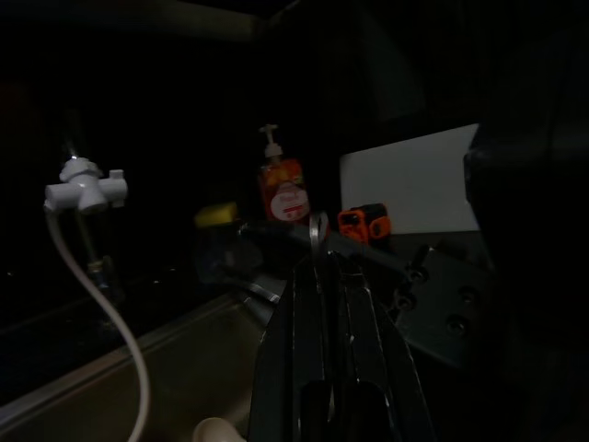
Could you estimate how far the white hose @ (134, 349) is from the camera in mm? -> 535mm
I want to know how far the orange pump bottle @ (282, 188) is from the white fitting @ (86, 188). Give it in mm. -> 369mm
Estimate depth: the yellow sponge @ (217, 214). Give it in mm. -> 706mm
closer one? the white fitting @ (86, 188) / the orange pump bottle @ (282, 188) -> The white fitting
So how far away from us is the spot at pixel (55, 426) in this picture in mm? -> 465mm
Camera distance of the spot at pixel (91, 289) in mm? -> 506mm
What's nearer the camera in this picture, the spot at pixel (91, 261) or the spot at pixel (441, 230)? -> The spot at pixel (91, 261)
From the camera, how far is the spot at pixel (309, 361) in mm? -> 70mm
